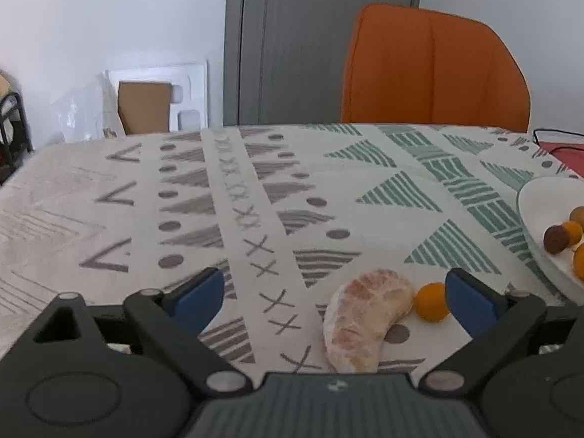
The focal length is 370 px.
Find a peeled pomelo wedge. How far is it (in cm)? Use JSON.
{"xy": [365, 318], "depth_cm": 20.6}
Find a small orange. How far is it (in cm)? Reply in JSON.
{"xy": [431, 301], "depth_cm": 21.9}
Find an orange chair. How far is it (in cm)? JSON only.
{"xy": [433, 75], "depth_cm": 78.4}
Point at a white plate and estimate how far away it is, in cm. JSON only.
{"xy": [541, 200], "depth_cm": 32.4}
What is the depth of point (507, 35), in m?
1.124
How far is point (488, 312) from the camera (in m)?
0.102
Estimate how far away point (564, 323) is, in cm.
7.9
